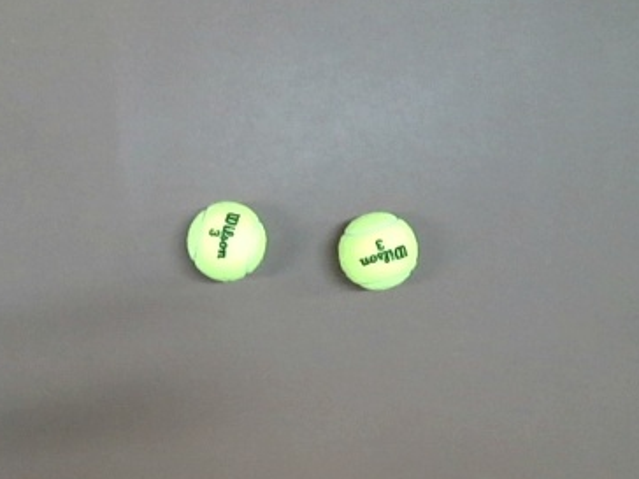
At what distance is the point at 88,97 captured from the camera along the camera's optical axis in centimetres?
59.7

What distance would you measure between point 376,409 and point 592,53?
383 millimetres

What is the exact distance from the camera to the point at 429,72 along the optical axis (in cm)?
64.2

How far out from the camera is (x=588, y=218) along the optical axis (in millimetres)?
674

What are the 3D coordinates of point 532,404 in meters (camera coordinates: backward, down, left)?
(-0.680, 0.161, -0.205)

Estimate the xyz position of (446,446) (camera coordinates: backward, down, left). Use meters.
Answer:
(-0.671, 0.203, -0.123)

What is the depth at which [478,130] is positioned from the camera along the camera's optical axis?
65.3 cm

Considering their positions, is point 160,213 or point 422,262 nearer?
point 160,213

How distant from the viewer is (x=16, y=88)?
0.59 metres

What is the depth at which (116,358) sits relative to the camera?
2.022ft

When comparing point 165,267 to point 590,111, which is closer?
point 165,267

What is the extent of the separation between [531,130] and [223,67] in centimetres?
28.7

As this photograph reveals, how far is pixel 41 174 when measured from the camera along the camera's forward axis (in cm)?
59.5

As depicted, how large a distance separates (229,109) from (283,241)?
0.13 m

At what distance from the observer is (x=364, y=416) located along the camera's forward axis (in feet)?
2.15

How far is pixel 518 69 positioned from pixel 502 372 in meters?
0.28

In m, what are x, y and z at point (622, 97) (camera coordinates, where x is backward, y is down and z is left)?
(-0.670, -0.129, -0.274)

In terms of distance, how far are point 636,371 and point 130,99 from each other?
1.793 ft

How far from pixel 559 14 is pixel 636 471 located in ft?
1.46

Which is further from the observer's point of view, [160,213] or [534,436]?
[534,436]

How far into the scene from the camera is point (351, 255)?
594mm
